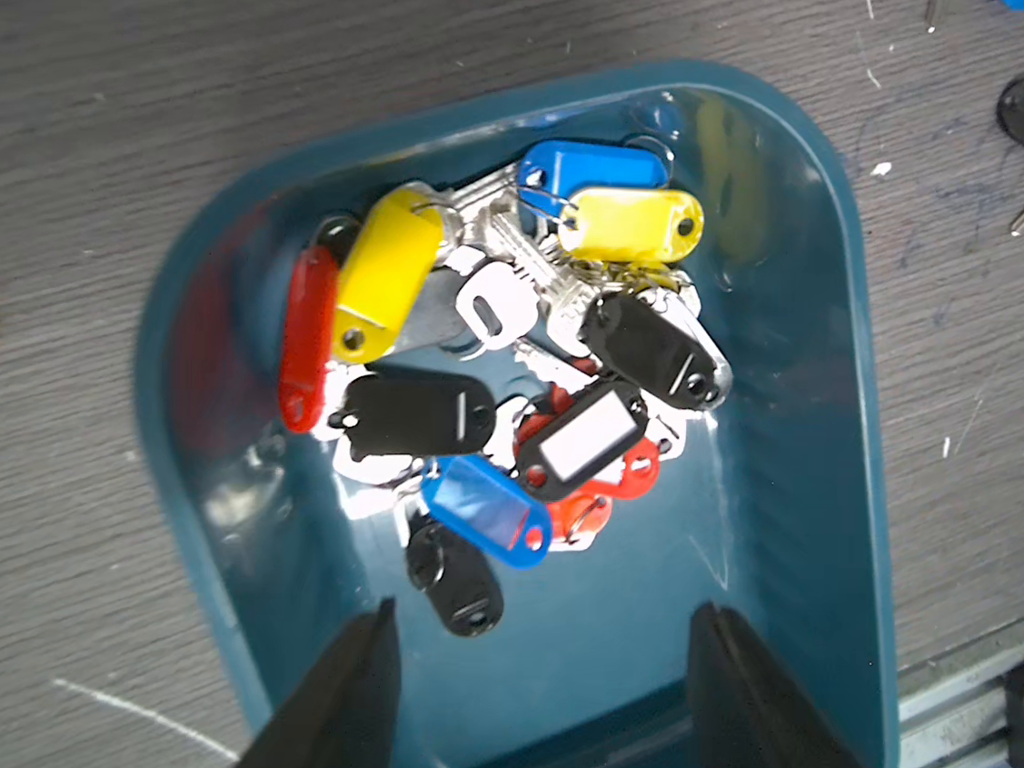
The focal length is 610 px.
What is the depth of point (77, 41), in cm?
15.8
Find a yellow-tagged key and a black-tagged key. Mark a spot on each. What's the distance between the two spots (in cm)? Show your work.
Yellow-tagged key: pixel (617, 223), depth ≈ 18.4 cm
Black-tagged key: pixel (641, 348), depth ≈ 19.8 cm
Gap in the image plane ≈ 3.8 cm
Depth gap = 19.8 - 18.4 = 1.4 cm
Total distance = sqrt(gap in the image plane^2 + depth gap^2) = sqrt(3.8^2 + 1.4^2) = 4.0 cm
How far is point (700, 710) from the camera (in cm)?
9.3
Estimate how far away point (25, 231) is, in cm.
16.4
